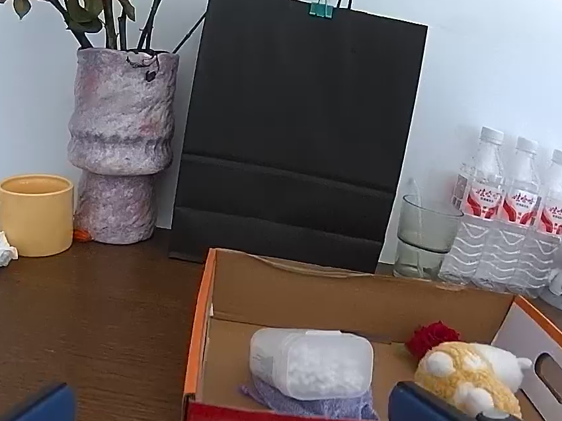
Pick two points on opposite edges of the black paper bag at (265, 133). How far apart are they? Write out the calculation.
Physical size ~ 25.2 cm
Opposite edges: (187, 120), (403, 158)
Size in pixels = sqrt((403 - 187)**2 + (158 - 120)**2) = 219 px
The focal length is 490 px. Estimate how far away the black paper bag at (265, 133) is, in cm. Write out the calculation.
Distance = focal length * physical size / size in pixels = 490 * 25.2 / 219 = 56.4 cm
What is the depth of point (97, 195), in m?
0.59
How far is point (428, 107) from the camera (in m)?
0.62
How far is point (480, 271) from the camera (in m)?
0.66
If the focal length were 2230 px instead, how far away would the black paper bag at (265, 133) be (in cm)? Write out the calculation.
Distance = focal length * physical size / size in pixels = 2230 * 25.2 / 219 = 256.6 cm
